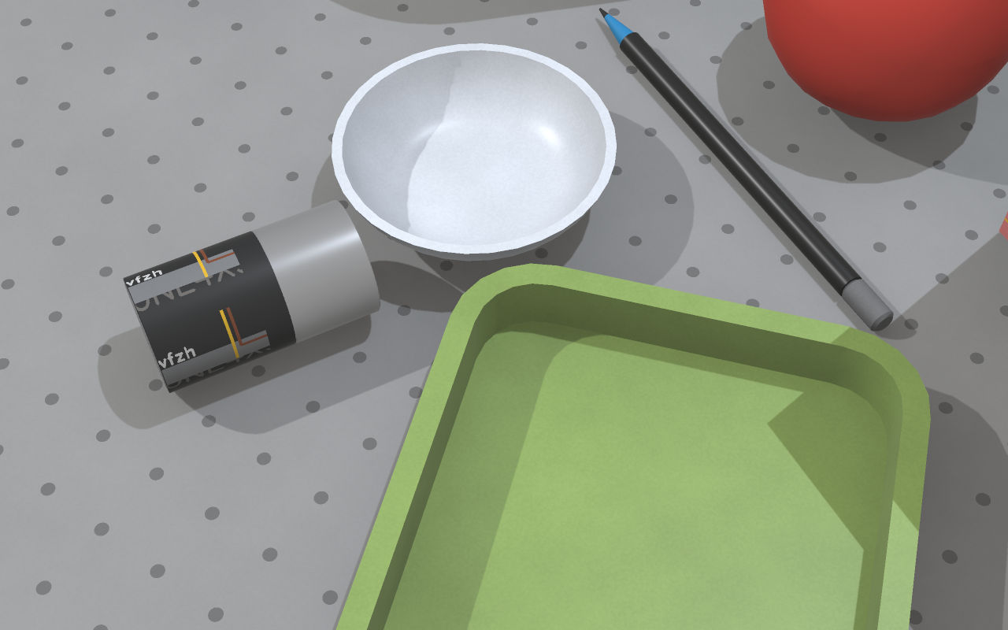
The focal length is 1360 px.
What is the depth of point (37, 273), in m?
0.40
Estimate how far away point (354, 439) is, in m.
0.36
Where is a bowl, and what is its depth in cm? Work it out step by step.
Position in the image: (474, 150)
Endpoints: (331, 151), (615, 151)
Size in the image = 615 - 331 = 284 px
Physical size ≈ 8.2 cm
Depth = focal length * physical size / size in the image = 1360 * 8.2 / 284 = 39.3 cm
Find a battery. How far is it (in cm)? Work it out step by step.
Position in the image: (253, 294)
Endpoints: (145, 336), (365, 249)
Size in the image = sqrt((365 - 145)^2 + (336 - 249)^2) = 237 px
Physical size ≈ 6.1 cm
Depth = focal length * physical size / size in the image = 1360 * 6.1 / 237 = 35.0 cm
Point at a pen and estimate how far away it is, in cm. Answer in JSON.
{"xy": [754, 179], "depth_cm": 40.5}
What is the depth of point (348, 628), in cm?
30.9
